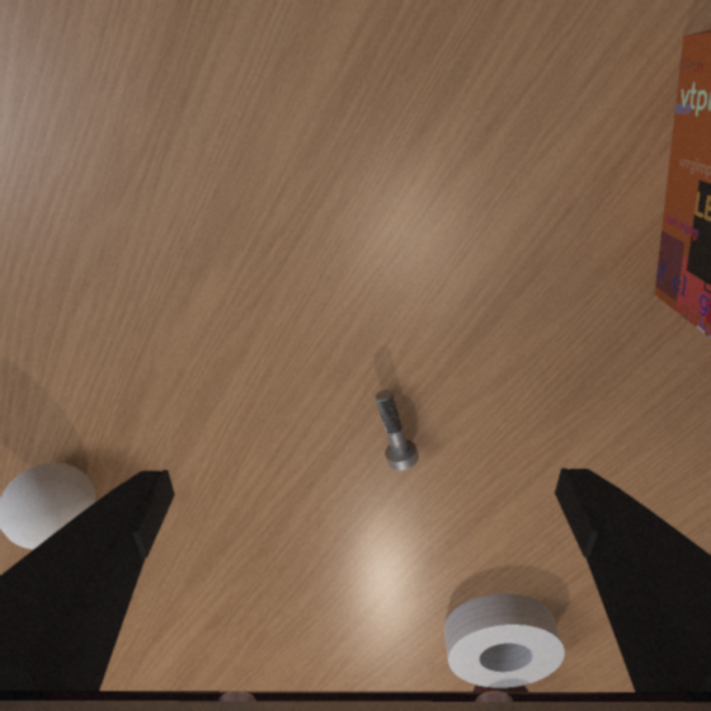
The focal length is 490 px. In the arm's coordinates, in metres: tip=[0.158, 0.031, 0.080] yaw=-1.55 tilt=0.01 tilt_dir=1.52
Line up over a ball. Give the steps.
Ball: pixel (43, 502)
Going straight down, the gripper lands at: (365, 315)
Gap right in the image ≈ -0.145 m
Gap up in the image ≈ -0.077 m
Image right, in the arm's axes = (cos(yaw), sin(yaw)) = (cos(-1.55), sin(-1.55)) = (0.021, -1.000)
Image up, in the arm's axes = (-sin(yaw), cos(yaw)) = (1.000, 0.021)
Move = gap right × image right + gap up × image up = -0.145 × (0.021, -1.000) + (-0.077) × (1.000, 0.021) = (-0.080, 0.143) m
New position = tip + move = (0.158, 0.031) + (-0.080, 0.143) = (0.078, 0.174) m
Length of the move = √((-0.080)² + 0.143²) = 0.164 m
Lined up to begin with (within 0.02 m)? 0.164 ≥ 0.02, so no
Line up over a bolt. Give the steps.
Bolt: pixel (399, 447)
Going straight down, the gripper lands at: (365, 315)
Gap right in the image ≈ 0.015 m
Gap up in the image ≈ -0.061 m
Image right, in the arm's axes = (cos(yaw), sin(yaw)) = (cos(-1.55), sin(-1.55)) = (0.021, -1.000)
Image up, in the arm's axes = (-sin(yaw), cos(yaw)) = (1.000, 0.021)
Move = gap right × image right + gap up × image up = 0.015 × (0.021, -1.000) + (-0.061) × (1.000, 0.021) = (-0.061, -0.016) m
New position = tip + move = (0.158, 0.031) + (-0.061, -0.016) = (0.097, 0.015) m
Length of the move = √((-0.061)² + (-0.016)²) = 0.063 m
Lined up to begin with (within 0.02 m)? 0.063 ≥ 0.02, so no
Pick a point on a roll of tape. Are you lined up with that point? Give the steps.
Roll of tape: pixel (503, 626)
Going straight down, the gripper lands at: (365, 315)
Gap right in the image ≈ 0.077 m
Gap up in the image ≈ -0.189 m
Image right, in the arm's axes = (cos(yaw), sin(yaw)) = (cos(-1.55), sin(-1.55)) = (0.021, -1.000)
Image up, in the arm's axes = (-sin(yaw), cos(yaw)) = (1.000, 0.021)
Move = gap right × image right + gap up × image up = 0.077 × (0.021, -1.000) + (-0.189) × (1.000, 0.021) = (-0.187, -0.081) m
New position = tip + move = (0.158, 0.031) + (-0.187, -0.081) = (-0.029, -0.050) m
Length of the move = √((-0.187)² + (-0.081)²) = 0.204 m
Lined up (within 0.02 m)? 0.204 ≥ 0.02, so no
